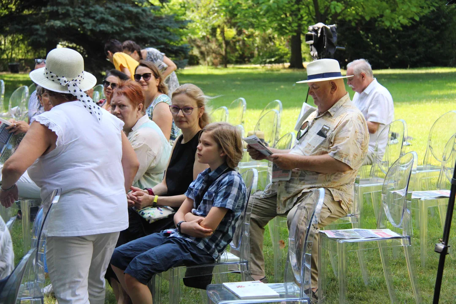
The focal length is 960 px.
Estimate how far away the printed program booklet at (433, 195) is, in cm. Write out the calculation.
Opposite edges: (411, 195), (450, 193)
Actual span ≈ 32.8 cm
Apparent span = √((450 − 411)² + (195 − 193)²) = 39 px
Depth = focal length × actual span / apparent span = 960 × 32.8 / 39 = 807.4 cm
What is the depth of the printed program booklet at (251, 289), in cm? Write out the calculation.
Opposite edges: (222, 283), (279, 296)
Actual span ≈ 29.8 cm
Apparent span = √((279 − 222)² + (296 − 283)²) = 58 px
Depth = focal length × actual span / apparent span = 960 × 29.8 / 58 = 493.2 cm
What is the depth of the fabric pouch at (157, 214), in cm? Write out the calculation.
Opposite edges: (134, 209), (174, 212)
Actual span ≈ 27.1 cm
Apparent span = √((174 − 134)² + (212 − 209)²) = 40 px
Depth = focal length × actual span / apparent span = 960 × 27.1 / 40 = 650.4 cm
